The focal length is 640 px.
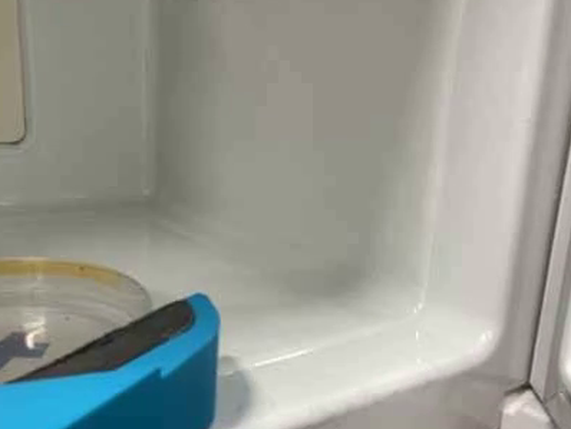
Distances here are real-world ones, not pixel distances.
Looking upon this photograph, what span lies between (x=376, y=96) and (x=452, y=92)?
0.037 metres

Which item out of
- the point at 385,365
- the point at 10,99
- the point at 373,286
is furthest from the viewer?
the point at 10,99

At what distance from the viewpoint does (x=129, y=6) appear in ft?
1.186

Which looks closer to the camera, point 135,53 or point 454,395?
point 454,395

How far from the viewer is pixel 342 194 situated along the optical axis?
0.262 m

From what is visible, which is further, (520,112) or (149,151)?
(149,151)

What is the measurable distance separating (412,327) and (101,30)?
25.4cm

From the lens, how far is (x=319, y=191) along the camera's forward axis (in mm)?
275

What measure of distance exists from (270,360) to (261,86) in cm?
16.9

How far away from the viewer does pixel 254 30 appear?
31.1 cm

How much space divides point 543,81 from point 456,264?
0.199ft

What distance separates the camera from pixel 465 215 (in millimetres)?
212

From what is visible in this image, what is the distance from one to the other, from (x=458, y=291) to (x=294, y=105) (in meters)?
0.118

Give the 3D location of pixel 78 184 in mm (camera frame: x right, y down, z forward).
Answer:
(-123, -18, 376)

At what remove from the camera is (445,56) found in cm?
21.3

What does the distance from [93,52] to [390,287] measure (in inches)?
9.01

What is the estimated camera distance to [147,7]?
0.366 meters

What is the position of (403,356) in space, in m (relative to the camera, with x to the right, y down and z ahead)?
(0.032, 0.039, 0.179)

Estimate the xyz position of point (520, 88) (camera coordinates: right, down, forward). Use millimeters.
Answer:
(66, -36, 191)

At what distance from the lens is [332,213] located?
26.7 centimetres

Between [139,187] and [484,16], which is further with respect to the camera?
[139,187]

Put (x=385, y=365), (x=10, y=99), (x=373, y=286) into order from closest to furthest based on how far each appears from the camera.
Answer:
(x=385, y=365) < (x=373, y=286) < (x=10, y=99)

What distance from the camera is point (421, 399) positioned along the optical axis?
171 mm
